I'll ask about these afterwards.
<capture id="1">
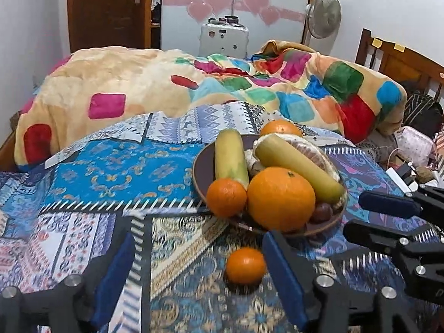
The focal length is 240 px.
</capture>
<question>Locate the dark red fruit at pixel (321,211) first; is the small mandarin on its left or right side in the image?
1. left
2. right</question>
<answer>1</answer>
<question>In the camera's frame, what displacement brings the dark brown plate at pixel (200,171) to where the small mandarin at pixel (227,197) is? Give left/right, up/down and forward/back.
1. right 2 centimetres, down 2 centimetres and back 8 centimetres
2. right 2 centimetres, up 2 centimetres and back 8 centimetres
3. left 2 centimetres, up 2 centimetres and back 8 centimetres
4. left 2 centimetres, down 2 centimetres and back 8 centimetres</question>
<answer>1</answer>
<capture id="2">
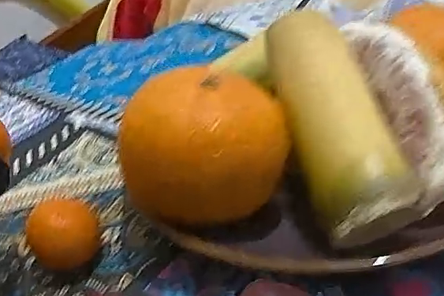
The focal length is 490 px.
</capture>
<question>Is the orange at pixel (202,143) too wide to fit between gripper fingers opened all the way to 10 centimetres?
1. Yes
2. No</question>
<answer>2</answer>
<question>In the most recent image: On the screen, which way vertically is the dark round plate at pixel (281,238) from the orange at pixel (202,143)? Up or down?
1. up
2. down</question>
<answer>2</answer>
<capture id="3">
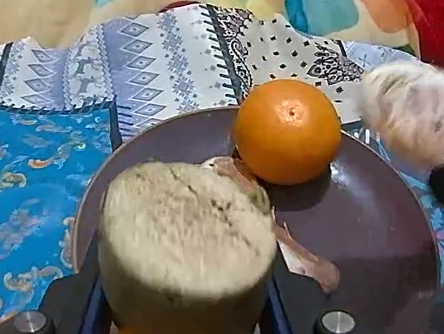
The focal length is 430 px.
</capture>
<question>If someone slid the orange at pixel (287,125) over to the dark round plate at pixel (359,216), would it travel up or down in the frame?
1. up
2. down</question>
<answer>2</answer>
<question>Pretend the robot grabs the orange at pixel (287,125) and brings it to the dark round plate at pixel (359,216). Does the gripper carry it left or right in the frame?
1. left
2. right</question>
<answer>2</answer>
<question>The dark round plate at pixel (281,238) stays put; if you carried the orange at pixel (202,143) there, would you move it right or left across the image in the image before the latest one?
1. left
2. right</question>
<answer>2</answer>
